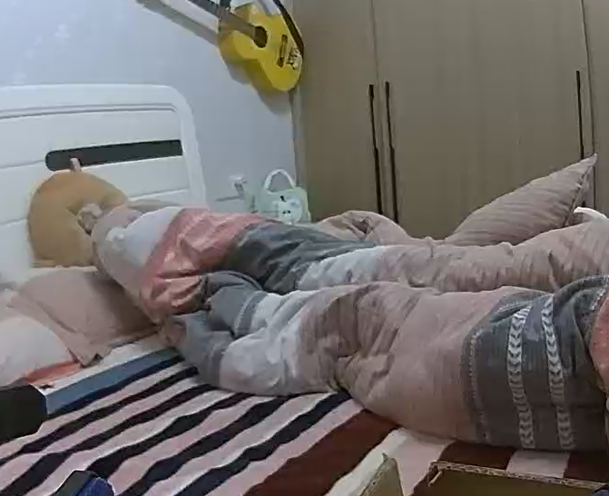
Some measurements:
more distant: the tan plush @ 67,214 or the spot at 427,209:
spot at 427,209
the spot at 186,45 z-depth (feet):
6.5
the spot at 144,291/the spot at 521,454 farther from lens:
spot at 144,291
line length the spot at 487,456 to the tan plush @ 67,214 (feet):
3.9
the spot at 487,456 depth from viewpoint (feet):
1.8
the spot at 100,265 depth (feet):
3.9
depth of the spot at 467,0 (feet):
6.6
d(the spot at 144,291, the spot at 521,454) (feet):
2.4
